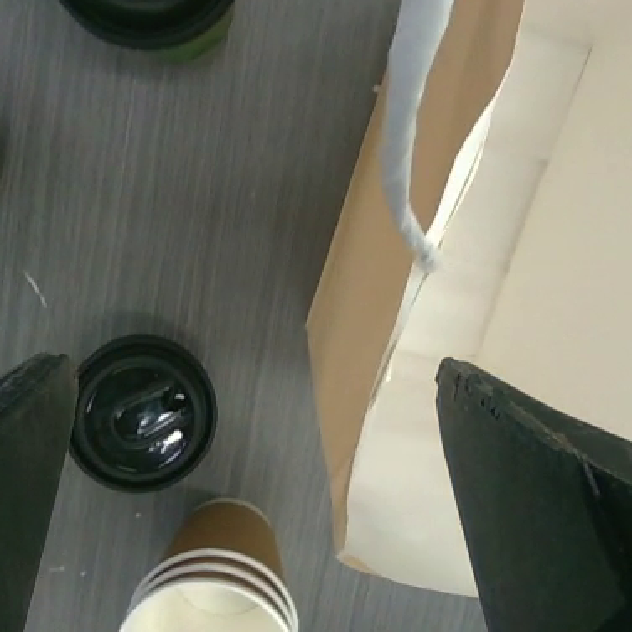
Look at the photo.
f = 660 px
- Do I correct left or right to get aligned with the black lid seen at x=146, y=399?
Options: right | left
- left
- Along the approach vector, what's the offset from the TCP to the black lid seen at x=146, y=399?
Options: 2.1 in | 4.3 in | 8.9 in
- 4.3 in
